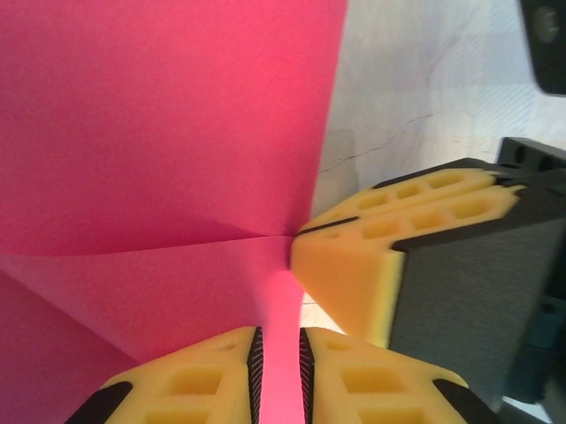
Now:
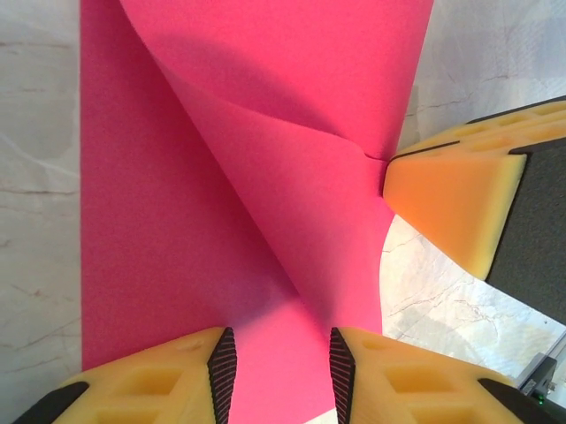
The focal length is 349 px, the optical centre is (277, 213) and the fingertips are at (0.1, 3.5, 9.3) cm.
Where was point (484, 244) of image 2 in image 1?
[377, 329]
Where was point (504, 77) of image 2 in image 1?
[428, 116]
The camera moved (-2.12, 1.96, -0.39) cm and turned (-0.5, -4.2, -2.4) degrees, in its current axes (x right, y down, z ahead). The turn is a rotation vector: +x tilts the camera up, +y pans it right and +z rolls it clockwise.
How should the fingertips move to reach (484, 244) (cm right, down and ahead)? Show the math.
Match in image 1: (377, 329)
Lens distortion: small
Without the rotation = (377, 329) rotated by (0.5, 4.2, 2.4) degrees = (400, 333)
Parallax in y = 333 - 244 = 89 px
Pixels from centre = 333 - 213 = 120 px
Depth = (focal length · move down - pixels from centre · move ahead) / parallax = (349 · 1.96 - 120 · (-0.39)) / 89 = (684.04 - (-46.8)) / 89 = 730.84 / 89 = 8.2 cm
Right of the camera = (x - centre x) · depth / focal length = (484 - 277) · 8.2 / 349 = 4.9 cm
Down from the camera = (y - centre y) · depth / focal length = (244 - 213) · 8.2 / 349 = 0.7 cm
Offset = (right, down, depth) - fingertips = (4.9, 0.7, 8.2) - (0.1, 3.5, 9.3) = (4.8, -2.8, -1.1) cm
Between the fingers? no
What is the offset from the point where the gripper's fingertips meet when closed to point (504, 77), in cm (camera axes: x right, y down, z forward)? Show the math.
Match in image 1: (428, 116)
Lens distortion: small
Without the rotation = (428, 116) rotated by (0.5, 4.2, 2.4) degrees = (464, 116)
Parallax in x = 464 - 504 = -40 px
Pixels from centre = 464 - 277 = 187 px
Depth = (focal length · move right - pixels from centre · move ahead) / parallax = (349 · (-2.12) - 187 · (-0.39)) / (-40) = (-739.88 - (-72.93)) / (-40) = -666.95 / (-40) = 16.7 cm
Right of the camera ≈ 11.0 cm
Down from the camera ≈ -6.6 cm
Offset = (right, down, depth) - fingertips = (11.0, -6.6, 16.7) - (0.1, 3.5, 9.3) = (10.9, -10.1, 7.4) cm
Between the fingers? no
